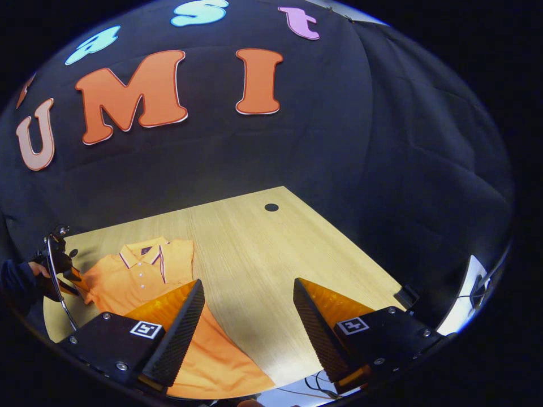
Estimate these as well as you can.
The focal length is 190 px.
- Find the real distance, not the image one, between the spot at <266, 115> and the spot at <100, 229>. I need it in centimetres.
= 84.3
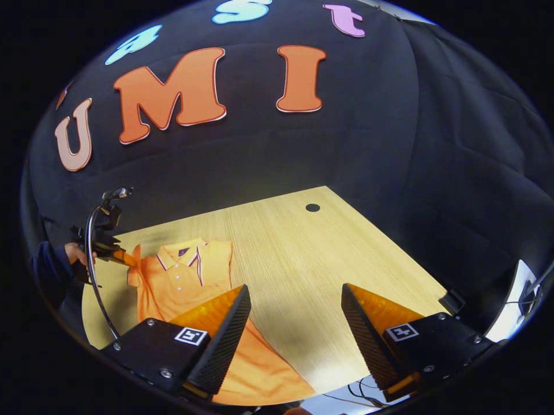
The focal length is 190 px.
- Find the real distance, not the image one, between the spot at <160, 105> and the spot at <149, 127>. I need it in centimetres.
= 8.5
